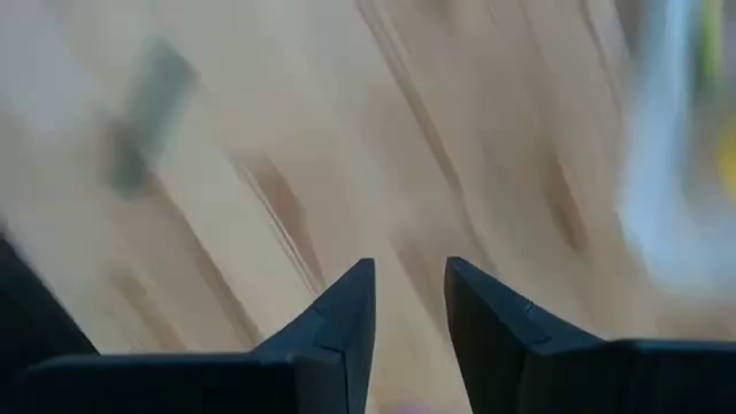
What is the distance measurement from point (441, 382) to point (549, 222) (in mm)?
104

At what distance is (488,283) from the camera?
85 mm

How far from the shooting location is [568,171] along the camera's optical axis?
173mm

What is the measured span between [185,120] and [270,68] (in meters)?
0.048

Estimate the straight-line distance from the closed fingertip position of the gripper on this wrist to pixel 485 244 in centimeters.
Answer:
8.8

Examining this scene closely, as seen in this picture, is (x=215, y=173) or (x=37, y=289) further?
(x=37, y=289)

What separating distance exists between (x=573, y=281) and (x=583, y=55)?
0.106 metres

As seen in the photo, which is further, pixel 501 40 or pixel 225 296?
pixel 225 296

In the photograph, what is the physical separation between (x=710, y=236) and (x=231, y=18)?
0.791 feet

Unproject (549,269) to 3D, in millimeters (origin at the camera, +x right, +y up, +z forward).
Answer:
(88, -31, 185)

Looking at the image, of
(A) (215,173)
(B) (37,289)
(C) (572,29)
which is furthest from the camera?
(B) (37,289)

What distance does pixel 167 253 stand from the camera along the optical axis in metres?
0.195

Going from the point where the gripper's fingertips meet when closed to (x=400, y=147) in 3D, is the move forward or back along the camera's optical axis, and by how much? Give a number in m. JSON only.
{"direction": "forward", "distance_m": 0.065}

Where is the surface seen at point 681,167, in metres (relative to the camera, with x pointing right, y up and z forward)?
(0.140, 0.018, 0.167)

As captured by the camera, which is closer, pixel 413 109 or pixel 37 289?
pixel 413 109

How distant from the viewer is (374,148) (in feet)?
0.575

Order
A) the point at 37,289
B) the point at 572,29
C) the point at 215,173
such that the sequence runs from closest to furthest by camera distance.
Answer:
the point at 572,29 < the point at 215,173 < the point at 37,289

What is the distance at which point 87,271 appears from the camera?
20.0 centimetres

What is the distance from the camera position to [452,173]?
176mm

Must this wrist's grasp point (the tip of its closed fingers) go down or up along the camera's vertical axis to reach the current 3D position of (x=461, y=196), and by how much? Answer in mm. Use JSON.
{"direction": "up", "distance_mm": 24}

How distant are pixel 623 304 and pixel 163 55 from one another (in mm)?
253

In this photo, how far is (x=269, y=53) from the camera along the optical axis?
167 mm

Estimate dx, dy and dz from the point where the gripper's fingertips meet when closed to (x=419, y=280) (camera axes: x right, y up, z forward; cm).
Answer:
(1.4, -1.8, 8.2)

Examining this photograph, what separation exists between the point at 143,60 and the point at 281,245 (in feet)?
0.351

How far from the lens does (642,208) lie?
17.3 centimetres

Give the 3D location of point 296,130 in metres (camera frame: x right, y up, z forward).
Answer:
(-0.035, 0.036, 0.175)

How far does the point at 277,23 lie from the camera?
0.536 feet
